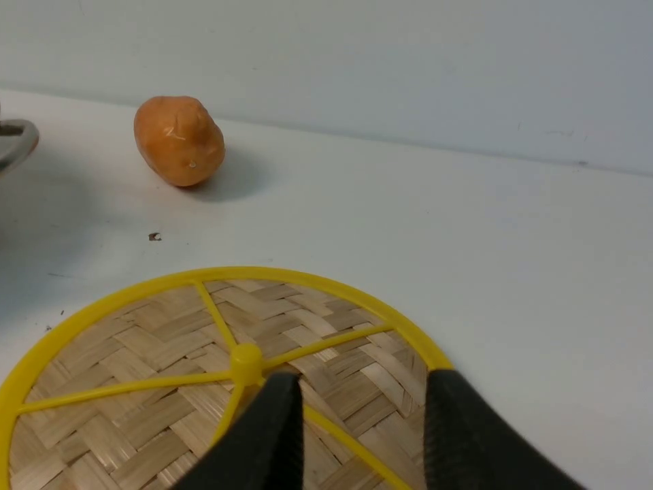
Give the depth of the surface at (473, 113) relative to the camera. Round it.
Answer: 58 centimetres
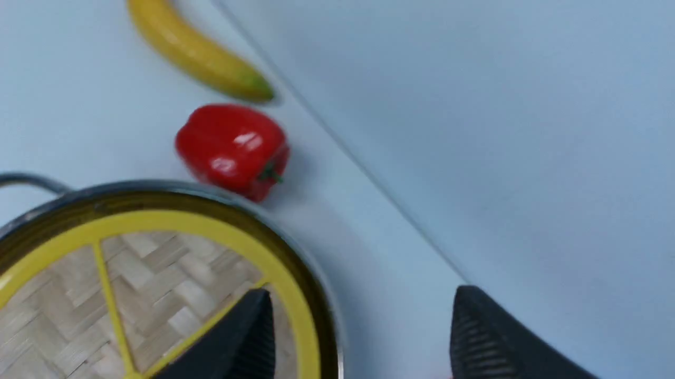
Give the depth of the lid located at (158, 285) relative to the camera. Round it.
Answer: 31 centimetres
